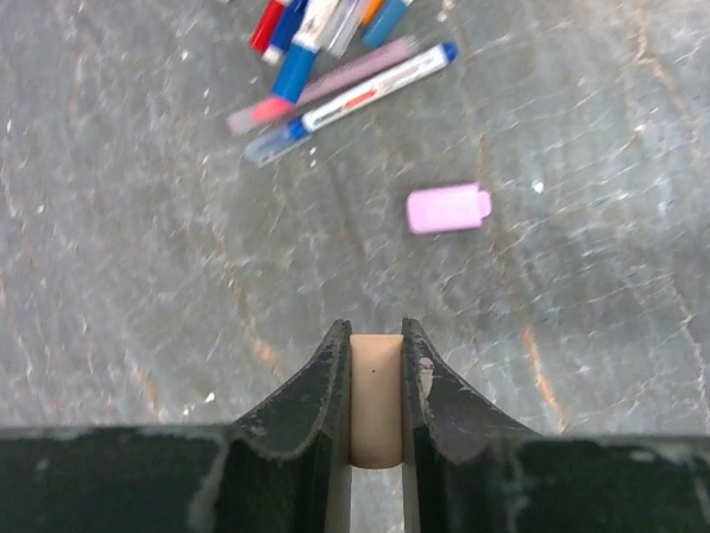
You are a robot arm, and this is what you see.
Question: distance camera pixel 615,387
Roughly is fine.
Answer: Depth: 29 cm.

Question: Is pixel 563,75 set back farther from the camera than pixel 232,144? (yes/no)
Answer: No

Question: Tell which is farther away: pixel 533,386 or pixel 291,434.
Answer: The more distant is pixel 533,386.

